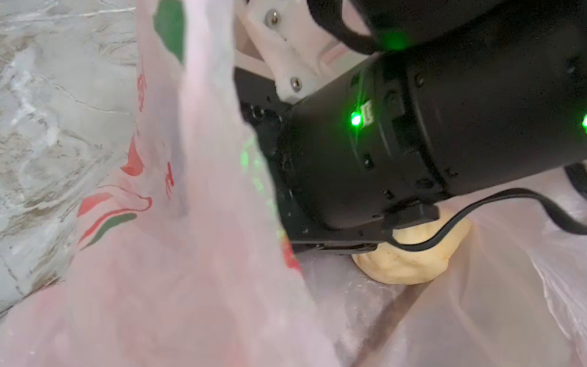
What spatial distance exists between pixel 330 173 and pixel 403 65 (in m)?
0.040

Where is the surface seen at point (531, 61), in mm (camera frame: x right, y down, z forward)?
(58, -27, 110)

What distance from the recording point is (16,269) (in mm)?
261

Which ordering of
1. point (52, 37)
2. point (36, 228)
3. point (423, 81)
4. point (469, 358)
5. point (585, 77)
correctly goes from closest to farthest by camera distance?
point (585, 77) < point (423, 81) < point (469, 358) < point (36, 228) < point (52, 37)

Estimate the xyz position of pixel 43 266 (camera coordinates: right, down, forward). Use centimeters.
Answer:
(-17.7, 5.5, 26.4)

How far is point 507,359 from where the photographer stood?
0.808ft

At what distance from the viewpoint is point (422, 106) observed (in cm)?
12.7

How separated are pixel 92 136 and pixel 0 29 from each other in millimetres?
198

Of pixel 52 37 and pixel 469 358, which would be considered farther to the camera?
pixel 52 37

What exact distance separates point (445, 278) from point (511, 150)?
17.9 centimetres

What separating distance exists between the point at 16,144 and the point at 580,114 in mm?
382

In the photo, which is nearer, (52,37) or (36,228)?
(36,228)

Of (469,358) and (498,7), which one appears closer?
(498,7)

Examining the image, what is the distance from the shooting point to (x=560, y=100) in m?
0.109

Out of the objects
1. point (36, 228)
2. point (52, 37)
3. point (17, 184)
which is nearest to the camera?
point (36, 228)

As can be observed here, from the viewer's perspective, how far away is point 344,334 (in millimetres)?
250

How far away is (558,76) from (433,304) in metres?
0.191

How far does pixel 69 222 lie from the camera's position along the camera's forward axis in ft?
0.948

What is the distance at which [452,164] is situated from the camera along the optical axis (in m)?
0.128

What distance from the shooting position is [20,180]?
0.310 meters

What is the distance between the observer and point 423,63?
0.127m

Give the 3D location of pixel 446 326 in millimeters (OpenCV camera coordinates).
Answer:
(101, 89, 259)

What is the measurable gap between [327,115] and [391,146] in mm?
28
